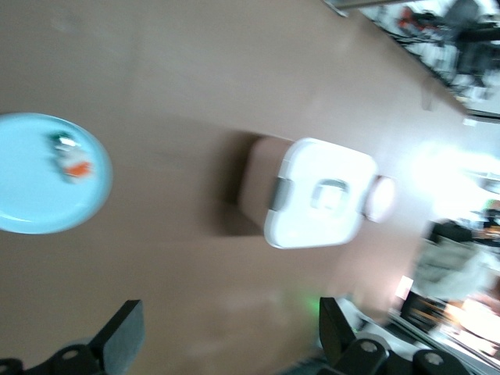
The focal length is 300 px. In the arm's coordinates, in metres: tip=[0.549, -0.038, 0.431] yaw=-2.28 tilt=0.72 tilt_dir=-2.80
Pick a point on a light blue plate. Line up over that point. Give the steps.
Light blue plate: at (39, 201)
Where the gripper would land: (82, 144)
Error right in the image ~ -0.078 m
Error up in the image ~ -0.076 m
Image right, in the arm's axes = (cos(yaw), sin(yaw)) = (cos(-2.28), sin(-2.28)) = (-0.651, -0.759)
Image up, in the arm's axes = (-sin(yaw), cos(yaw)) = (0.759, -0.651)
Move = error right * image right + error up * image up = -0.078 * (-0.651, -0.759) + (-0.076) * (0.759, -0.651) = (-0.007, 0.109) m
Goal = tip + move = (0.549, -0.038) + (-0.007, 0.109) = (0.542, 0.071) m
Distance to move = sqrt((-0.007)**2 + 0.109**2) = 0.109 m
Already lined up (within 0.02 m)? 0.109 >= 0.02, so no
